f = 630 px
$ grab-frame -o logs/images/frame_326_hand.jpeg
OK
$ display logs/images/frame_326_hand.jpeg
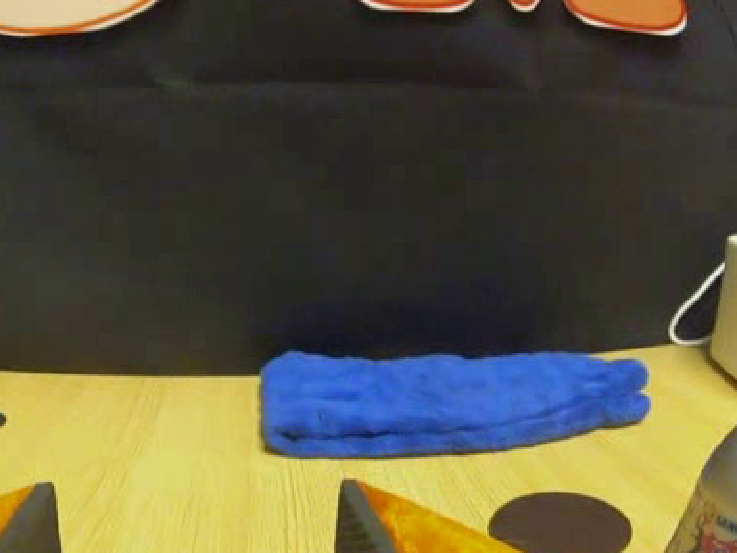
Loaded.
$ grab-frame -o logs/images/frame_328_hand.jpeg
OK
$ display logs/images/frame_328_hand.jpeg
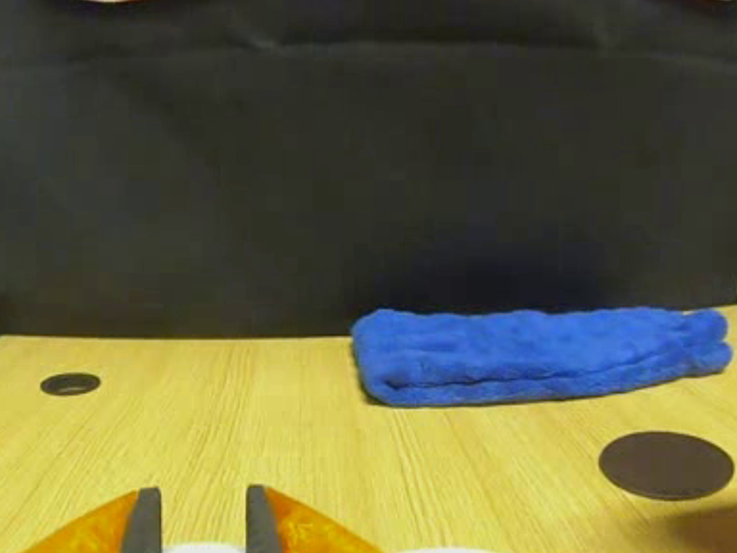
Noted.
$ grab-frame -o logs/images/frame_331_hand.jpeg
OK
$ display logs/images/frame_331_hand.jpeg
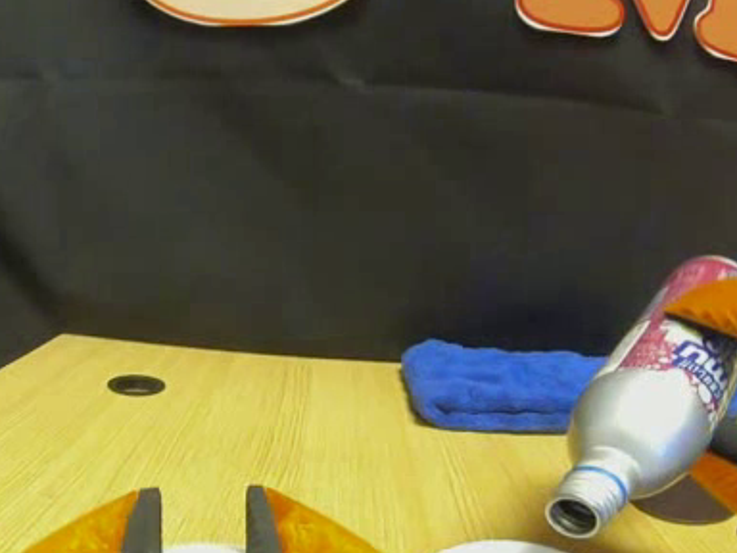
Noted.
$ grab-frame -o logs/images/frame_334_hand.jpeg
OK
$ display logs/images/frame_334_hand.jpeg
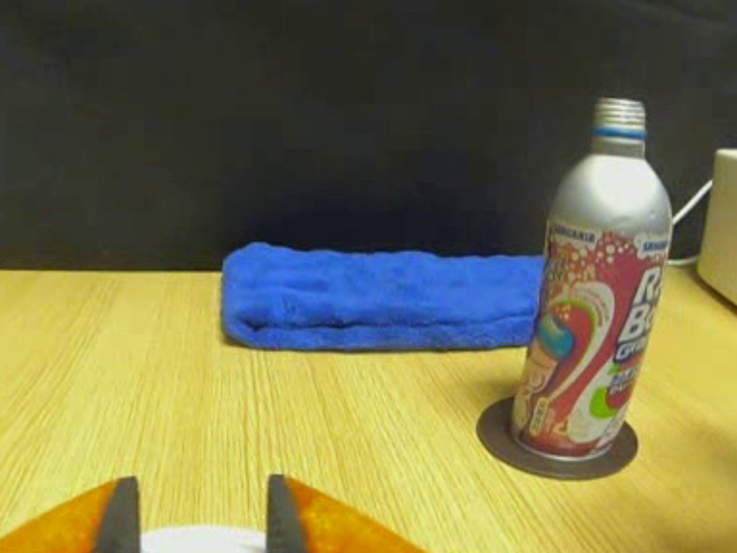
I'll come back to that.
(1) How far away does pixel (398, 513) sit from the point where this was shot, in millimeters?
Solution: 268 millimetres
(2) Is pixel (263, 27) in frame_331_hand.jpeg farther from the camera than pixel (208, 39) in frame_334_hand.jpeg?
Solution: yes
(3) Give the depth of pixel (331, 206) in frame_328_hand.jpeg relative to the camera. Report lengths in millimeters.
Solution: 601 millimetres
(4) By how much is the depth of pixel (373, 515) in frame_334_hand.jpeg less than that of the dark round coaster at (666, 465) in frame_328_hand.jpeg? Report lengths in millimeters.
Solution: 104 millimetres
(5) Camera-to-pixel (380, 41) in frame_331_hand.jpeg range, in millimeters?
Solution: 578 millimetres
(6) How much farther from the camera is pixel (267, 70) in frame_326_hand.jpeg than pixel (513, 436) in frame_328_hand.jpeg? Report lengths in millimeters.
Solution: 86 millimetres
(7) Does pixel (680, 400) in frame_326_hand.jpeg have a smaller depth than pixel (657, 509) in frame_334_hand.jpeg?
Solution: no
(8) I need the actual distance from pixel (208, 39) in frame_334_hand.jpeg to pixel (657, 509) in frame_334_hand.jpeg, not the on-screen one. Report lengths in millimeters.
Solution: 512 millimetres
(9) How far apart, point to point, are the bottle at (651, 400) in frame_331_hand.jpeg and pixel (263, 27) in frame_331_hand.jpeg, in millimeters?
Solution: 522 millimetres
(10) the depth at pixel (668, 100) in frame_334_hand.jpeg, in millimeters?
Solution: 579 millimetres
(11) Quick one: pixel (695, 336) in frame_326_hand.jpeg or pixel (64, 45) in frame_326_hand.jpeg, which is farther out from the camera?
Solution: pixel (695, 336) in frame_326_hand.jpeg
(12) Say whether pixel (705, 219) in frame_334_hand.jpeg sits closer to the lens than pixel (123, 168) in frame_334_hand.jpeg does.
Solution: no
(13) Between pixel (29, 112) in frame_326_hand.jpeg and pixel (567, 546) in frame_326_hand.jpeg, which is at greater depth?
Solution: pixel (29, 112) in frame_326_hand.jpeg
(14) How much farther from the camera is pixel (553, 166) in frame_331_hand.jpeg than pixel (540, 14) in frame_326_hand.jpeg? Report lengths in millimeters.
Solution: 86 millimetres
